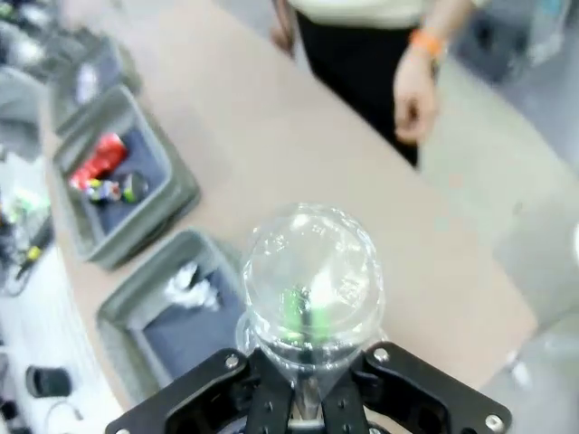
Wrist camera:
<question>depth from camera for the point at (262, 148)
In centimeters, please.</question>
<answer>52.2</answer>
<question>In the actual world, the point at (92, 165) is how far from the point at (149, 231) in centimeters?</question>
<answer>20.2</answer>
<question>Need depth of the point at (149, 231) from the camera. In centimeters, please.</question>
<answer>48.3</answer>
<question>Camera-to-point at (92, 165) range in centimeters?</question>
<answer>53.8</answer>
